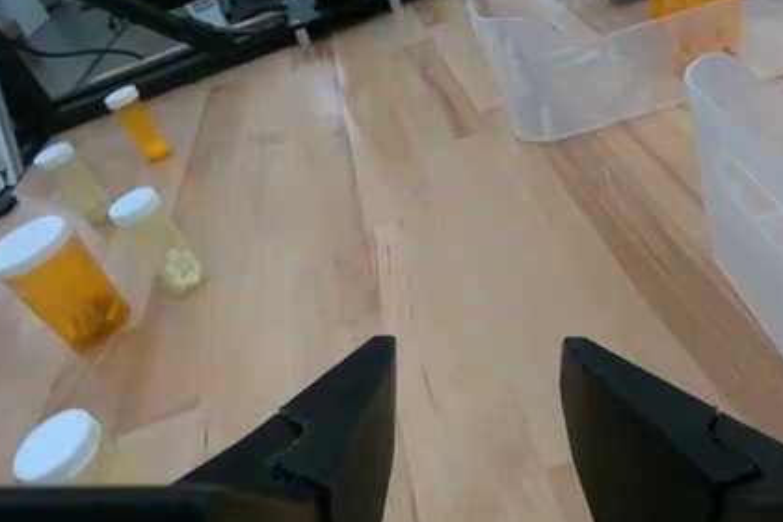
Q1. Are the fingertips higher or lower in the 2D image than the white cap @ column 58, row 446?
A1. The fingertips are higher in the 2D image.

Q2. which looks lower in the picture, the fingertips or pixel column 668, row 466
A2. In the picture, pixel column 668, row 466 appears lower than the fingertips.

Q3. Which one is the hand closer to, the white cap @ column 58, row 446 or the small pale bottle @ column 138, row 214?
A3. The white cap sits closer.

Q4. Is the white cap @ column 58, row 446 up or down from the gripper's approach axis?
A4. Shift down.

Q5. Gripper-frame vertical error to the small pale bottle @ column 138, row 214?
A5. Move the gripper 3.6 cm down.

